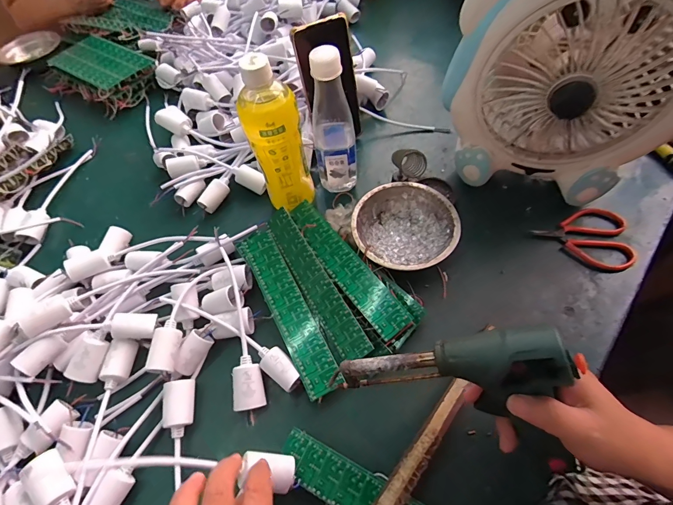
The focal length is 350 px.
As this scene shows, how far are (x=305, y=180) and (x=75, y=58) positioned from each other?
0.567 meters

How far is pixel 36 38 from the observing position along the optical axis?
2.421 ft

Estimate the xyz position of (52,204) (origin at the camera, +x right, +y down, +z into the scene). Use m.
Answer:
(-0.435, -0.073, 0.537)

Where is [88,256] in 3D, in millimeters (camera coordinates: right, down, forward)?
(-307, 5, 434)

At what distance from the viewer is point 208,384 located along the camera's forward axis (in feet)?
1.263

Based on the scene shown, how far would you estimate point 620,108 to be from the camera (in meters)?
0.372

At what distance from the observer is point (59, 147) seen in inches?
22.90

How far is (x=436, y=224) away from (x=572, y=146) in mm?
182

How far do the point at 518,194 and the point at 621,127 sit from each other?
13.0 centimetres

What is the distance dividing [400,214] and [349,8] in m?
0.510

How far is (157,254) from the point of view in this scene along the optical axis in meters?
0.448

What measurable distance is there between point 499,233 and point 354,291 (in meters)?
0.218

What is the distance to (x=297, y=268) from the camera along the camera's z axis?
1.351ft

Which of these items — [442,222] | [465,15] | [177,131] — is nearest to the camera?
[465,15]

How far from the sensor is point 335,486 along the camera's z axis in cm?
31.9

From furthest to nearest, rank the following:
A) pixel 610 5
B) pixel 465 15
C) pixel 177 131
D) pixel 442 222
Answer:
pixel 177 131 → pixel 442 222 → pixel 465 15 → pixel 610 5

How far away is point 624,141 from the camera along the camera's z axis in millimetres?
400

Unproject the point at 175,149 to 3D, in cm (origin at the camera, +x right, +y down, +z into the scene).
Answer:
(-25.1, -16.1, 54.5)

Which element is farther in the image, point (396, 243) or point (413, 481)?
point (396, 243)

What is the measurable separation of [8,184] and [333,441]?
22.70 inches

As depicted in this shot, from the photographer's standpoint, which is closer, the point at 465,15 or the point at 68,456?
the point at 68,456

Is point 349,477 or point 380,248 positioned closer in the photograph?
point 349,477

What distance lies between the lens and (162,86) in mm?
660
